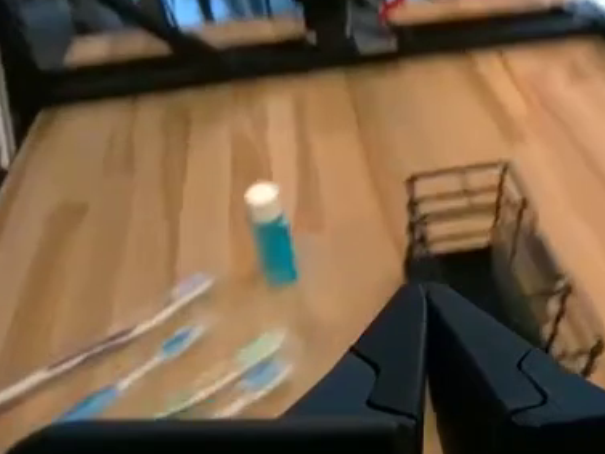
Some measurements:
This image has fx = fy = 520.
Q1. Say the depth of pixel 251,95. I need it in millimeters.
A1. 638

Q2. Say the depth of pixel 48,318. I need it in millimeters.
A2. 440

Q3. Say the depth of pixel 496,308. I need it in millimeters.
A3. 371

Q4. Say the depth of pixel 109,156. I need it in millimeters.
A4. 588

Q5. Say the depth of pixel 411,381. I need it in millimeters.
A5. 65

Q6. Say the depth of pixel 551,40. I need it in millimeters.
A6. 644

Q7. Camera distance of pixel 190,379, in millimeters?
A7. 381

